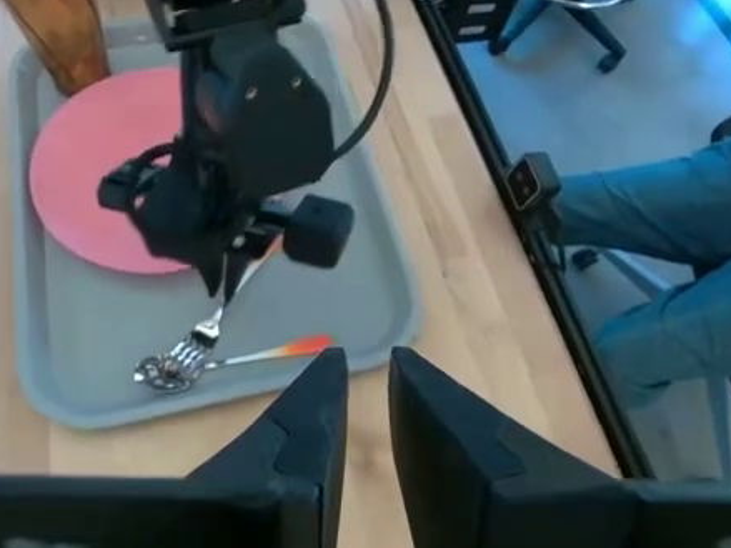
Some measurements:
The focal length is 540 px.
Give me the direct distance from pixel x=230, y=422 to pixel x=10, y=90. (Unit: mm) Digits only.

418

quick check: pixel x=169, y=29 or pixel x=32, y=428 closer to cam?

pixel x=169, y=29

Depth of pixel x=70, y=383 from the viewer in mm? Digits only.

439

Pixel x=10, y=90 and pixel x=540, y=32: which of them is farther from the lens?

pixel x=540, y=32

